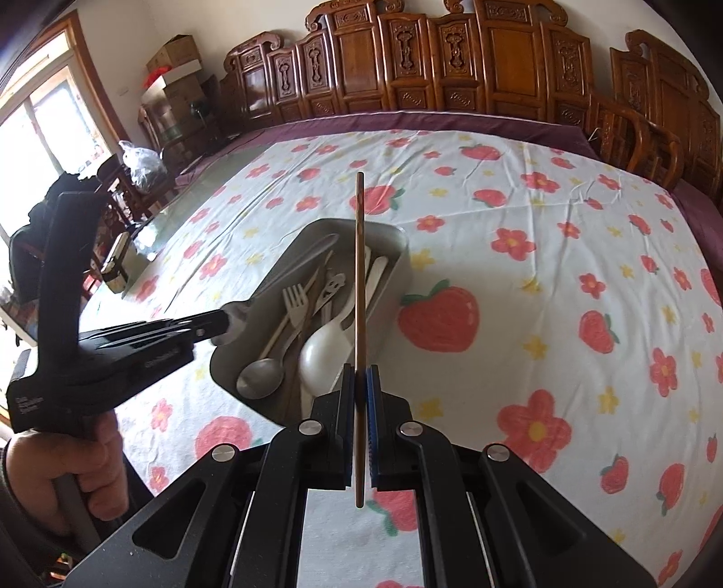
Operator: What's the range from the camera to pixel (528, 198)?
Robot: 33.3 centimetres
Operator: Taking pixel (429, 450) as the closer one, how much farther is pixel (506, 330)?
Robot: 16.3 centimetres
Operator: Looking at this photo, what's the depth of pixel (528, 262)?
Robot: 27.0 centimetres
